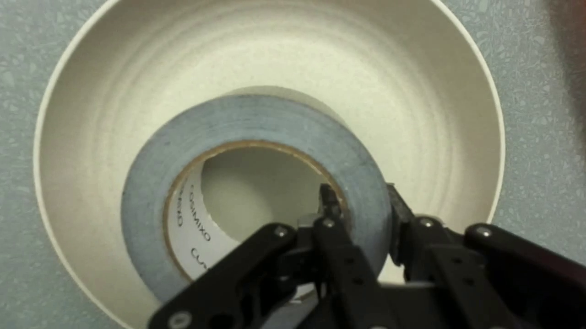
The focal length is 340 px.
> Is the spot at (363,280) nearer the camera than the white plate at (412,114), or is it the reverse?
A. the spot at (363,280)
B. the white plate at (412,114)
A
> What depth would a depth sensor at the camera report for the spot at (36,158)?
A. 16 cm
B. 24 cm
A
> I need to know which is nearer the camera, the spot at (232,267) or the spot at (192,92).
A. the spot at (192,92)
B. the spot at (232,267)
B
